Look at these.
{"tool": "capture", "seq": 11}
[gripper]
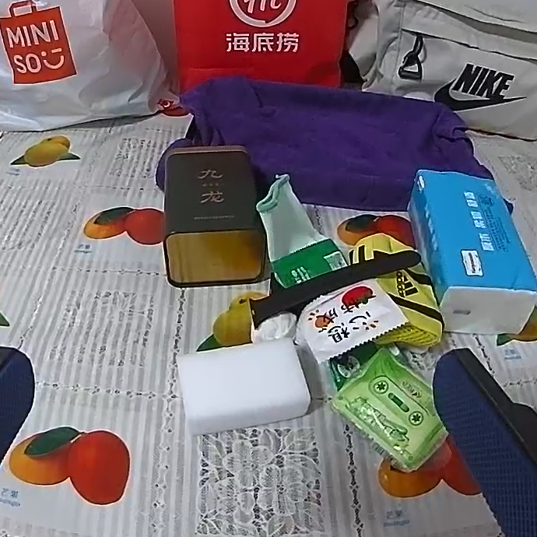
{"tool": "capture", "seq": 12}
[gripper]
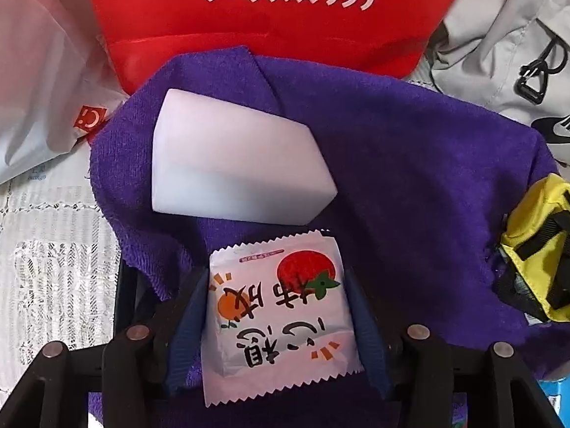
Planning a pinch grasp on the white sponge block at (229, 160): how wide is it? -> 5.4 centimeters
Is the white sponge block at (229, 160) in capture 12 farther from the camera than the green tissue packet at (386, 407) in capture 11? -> No
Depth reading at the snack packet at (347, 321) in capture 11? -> 30.5 centimeters
